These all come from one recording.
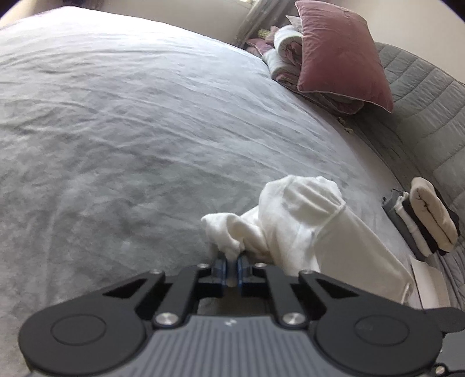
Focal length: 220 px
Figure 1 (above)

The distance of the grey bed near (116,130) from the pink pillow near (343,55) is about 84 centimetres.
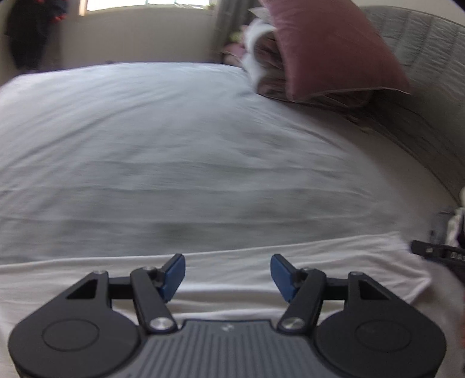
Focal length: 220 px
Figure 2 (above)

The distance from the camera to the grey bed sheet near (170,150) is 36 centimetres.
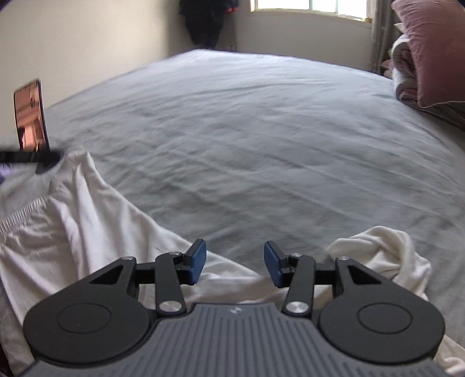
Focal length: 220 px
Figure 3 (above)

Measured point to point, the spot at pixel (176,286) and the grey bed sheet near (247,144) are 28 centimetres apart.
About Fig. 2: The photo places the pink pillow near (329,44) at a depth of 51 centimetres.
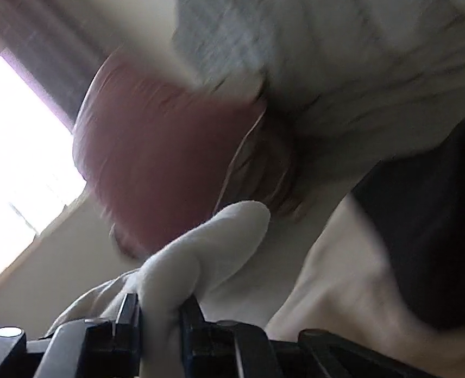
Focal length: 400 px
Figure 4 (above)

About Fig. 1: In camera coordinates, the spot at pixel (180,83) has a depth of 36 centimetres.
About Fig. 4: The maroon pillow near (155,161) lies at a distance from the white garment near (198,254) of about 64 centimetres.
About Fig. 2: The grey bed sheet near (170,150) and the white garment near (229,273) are 23 centimetres apart.
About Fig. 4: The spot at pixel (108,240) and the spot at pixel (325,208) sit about 204 centimetres from each other.
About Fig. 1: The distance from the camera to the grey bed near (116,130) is 20 centimetres.
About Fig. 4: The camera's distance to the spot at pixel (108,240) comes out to 249 centimetres.
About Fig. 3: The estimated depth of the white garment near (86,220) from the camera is 21 centimetres.
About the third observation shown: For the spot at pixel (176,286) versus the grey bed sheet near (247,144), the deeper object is the grey bed sheet near (247,144).
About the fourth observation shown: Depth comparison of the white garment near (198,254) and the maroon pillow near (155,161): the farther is the maroon pillow.
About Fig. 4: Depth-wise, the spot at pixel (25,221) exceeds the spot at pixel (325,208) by 180 centimetres.
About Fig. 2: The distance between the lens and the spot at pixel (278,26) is 60 centimetres.
